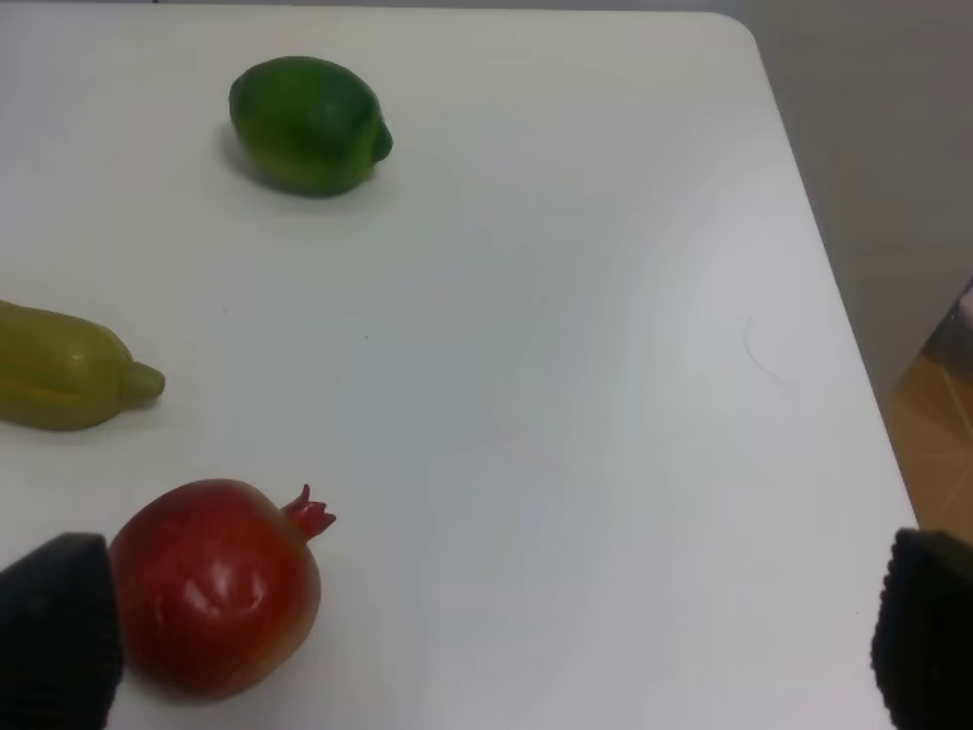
Please report the distance between the lens and the pomegranate. Use m. Number only.
0.307
How far do I shift left or right to line up with the lime, in m? Number only. Positive means right.
-0.085
Teleop check — nudging the hand 0.6 m forward, would it still be short of the corn cob?
No
Along the direction of approach, how far does the lime lie ahead of the tips, in m? Number only.
0.402
gripper to the pomegranate: go left or go right?
left
For the next grasp on the corn cob, shift left or shift right?
left
